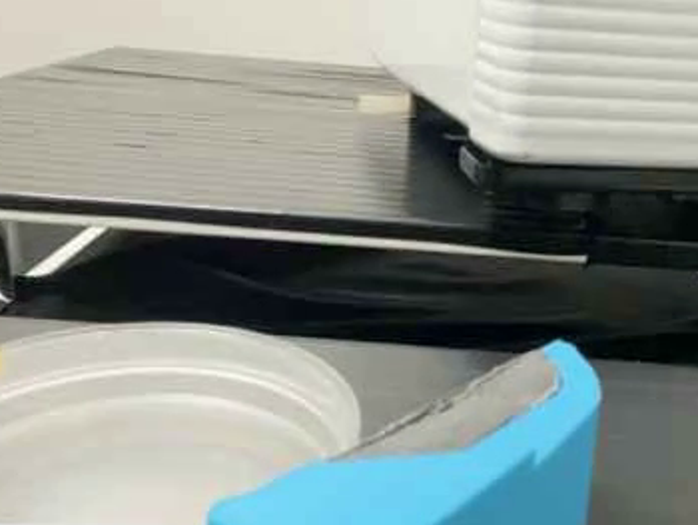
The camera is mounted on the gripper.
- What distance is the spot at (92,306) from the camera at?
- around 72.5 cm
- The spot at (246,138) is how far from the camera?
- around 53.6 cm
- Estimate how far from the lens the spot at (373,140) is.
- around 55.2 cm
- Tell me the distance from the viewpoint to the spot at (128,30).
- around 102.4 cm
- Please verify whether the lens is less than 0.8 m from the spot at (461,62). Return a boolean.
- true
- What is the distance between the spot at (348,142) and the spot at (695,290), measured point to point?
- around 42.1 cm
